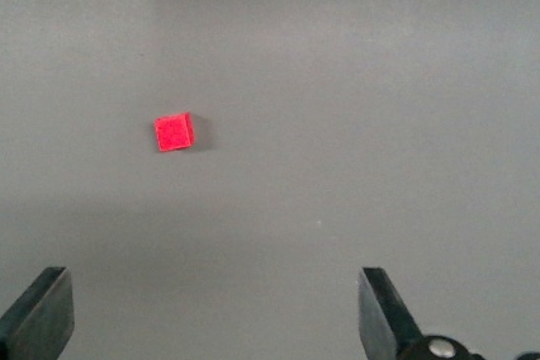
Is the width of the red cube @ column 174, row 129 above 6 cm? no
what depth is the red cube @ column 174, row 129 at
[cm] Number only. 55
